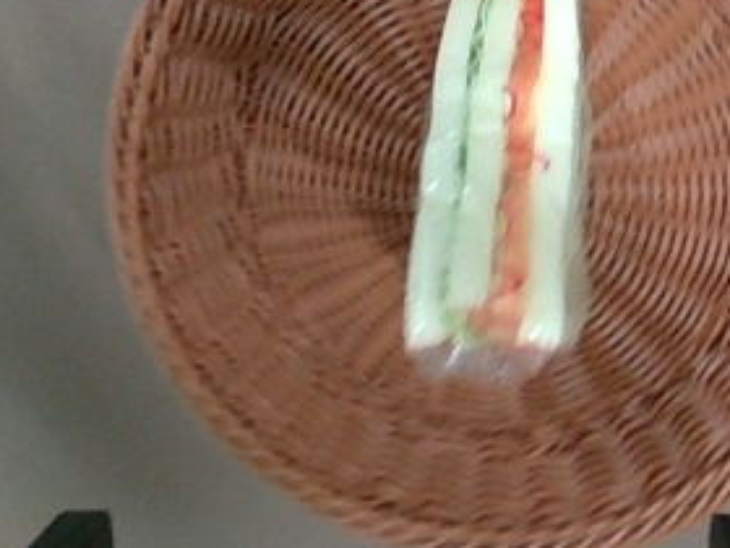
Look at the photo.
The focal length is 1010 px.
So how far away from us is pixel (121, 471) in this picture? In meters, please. 0.498 m
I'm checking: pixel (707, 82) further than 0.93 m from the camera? No
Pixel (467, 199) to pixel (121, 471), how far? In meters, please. 0.259 m
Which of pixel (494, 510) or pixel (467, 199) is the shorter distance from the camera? Pixel (467, 199)
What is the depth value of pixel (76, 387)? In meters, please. 0.490 m
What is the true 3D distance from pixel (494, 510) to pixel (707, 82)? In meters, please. 0.190 m
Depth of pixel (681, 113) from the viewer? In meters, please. 0.375 m
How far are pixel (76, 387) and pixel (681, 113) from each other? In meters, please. 0.299 m
